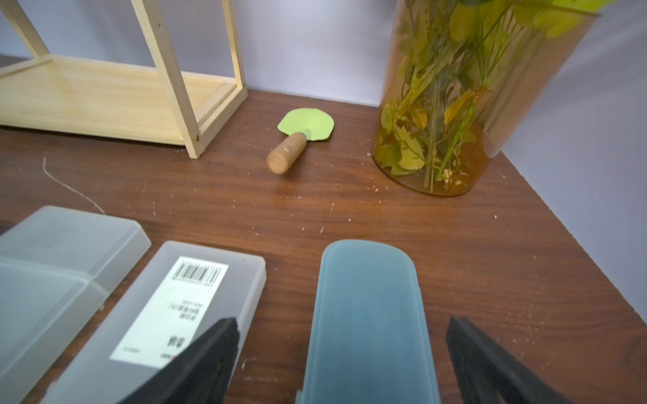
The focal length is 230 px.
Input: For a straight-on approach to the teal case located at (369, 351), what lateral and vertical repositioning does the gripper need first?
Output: right 21 mm / down 47 mm
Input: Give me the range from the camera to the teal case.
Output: 135 mm
